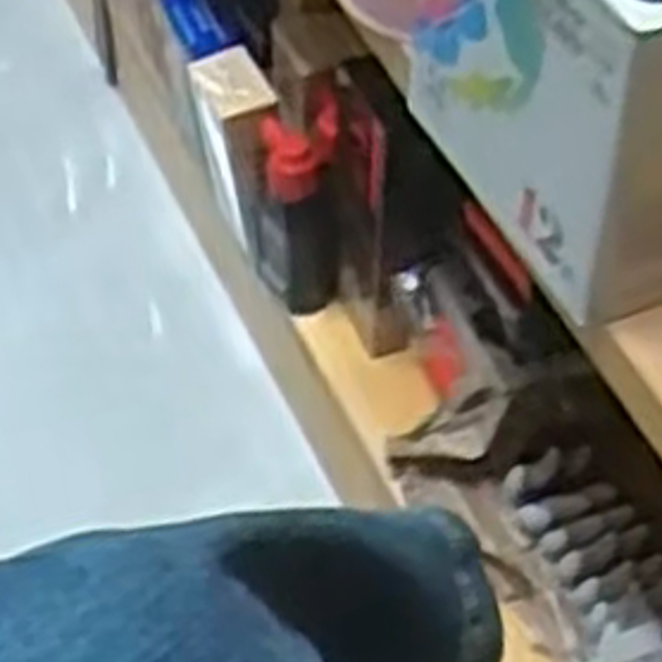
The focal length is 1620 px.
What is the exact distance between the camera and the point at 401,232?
964 millimetres

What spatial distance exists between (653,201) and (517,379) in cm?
28.8

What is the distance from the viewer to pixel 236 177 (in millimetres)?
974

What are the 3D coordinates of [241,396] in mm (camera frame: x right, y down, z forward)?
(-57, 42, 1053)

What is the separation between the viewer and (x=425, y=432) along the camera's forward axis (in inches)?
34.62

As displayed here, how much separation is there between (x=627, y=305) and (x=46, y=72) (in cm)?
75.0

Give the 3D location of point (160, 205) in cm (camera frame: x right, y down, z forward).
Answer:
(-11.7, -8.6, 115.6)

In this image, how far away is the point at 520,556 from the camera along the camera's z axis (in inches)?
33.41

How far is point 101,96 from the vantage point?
124.7cm

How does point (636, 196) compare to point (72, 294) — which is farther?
point (72, 294)

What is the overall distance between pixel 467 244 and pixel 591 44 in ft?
1.06

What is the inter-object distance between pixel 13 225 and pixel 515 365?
1.422 ft

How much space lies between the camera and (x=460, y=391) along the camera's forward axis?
2.840 ft

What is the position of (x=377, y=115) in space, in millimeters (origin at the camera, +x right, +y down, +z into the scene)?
(25, -114, 875)

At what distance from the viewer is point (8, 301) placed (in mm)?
1106

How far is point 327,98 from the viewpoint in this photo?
3.078 ft

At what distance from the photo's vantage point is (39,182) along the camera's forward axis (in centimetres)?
118.3

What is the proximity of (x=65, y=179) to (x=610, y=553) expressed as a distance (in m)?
0.52

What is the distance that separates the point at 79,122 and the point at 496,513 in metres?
0.52
